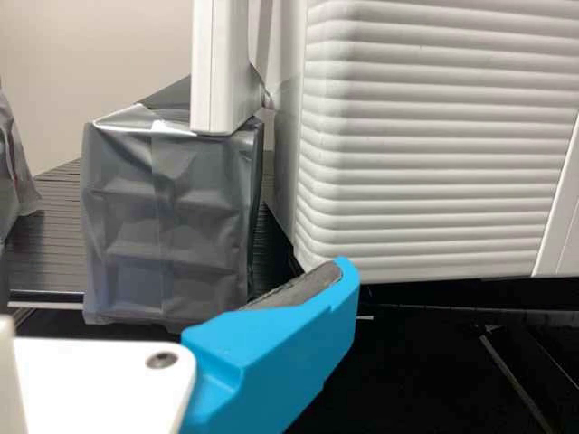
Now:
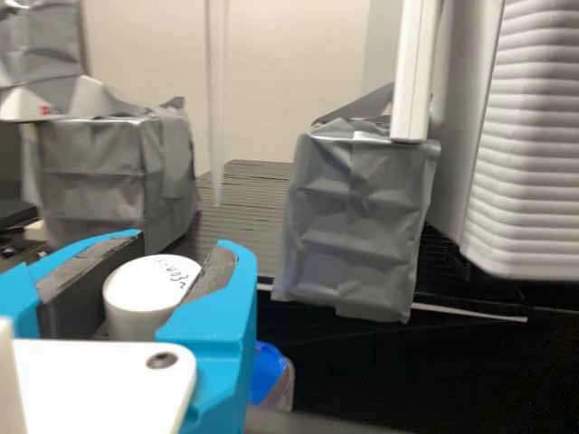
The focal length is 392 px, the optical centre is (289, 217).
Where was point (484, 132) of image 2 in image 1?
[302, 123]
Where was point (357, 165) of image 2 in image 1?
[160, 162]
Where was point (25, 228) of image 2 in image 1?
out of view
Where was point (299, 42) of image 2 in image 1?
[185, 15]
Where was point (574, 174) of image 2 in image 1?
[387, 171]
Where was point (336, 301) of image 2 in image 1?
[163, 320]
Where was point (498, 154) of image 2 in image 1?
[312, 148]
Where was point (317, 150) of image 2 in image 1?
[107, 144]
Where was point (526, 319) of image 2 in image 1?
[372, 317]
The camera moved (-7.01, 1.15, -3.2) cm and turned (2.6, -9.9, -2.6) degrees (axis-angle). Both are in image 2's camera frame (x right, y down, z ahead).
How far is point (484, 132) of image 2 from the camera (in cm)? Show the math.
Same point in image 1: (302, 123)
Lens distortion: small
Without the rotation = (302, 123) rotated by (-2.6, 9.9, 2.6) degrees = (374, 142)
Parallax in x = 374 - 484 = -110 px
Pixels from centre = 374 - 289 = 85 px
Depth = (focal length × move right - pixels from centre × move ahead) / parallax = (392 × (-7.01) - 85 × (-3.2)) / (-110) = (-2747.92 - (-272)) / (-110) = -2475.92 / (-110) = 22.5 cm
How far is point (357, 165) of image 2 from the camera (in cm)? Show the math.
Same point in image 1: (160, 162)
Lens distortion: small
Without the rotation = (160, 162) rotated by (-2.6, 9.9, 2.6) degrees = (234, 178)
Parallax in x = 234 - 357 = -123 px
Pixels from centre = 234 - 289 = -55 px
Depth = (focal length × move right - pixels from centre × move ahead) / parallax = (392 × (-7.01) - (-55) × (-3.2)) / (-123) = (-2747.92 - 176) / (-123) = -2923.92 / (-123) = 23.8 cm
